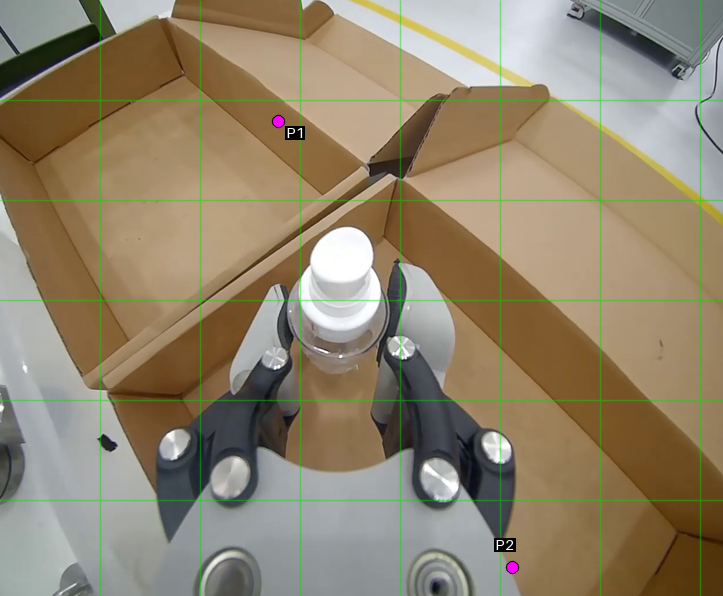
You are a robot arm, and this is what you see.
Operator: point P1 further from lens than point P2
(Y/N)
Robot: Y
